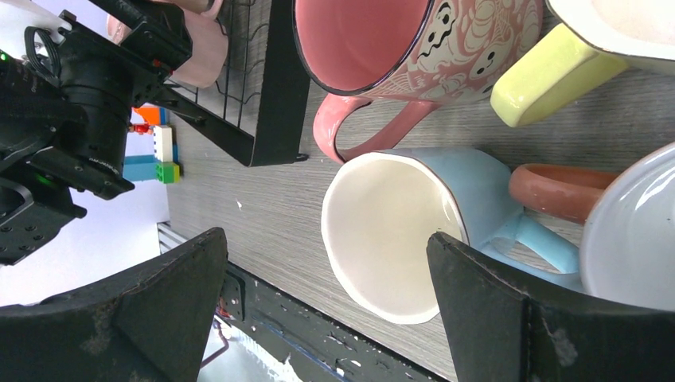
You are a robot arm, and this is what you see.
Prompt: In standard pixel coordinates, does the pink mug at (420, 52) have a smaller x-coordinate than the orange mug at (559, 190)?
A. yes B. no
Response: A. yes

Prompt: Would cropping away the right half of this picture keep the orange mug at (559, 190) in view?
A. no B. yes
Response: A. no

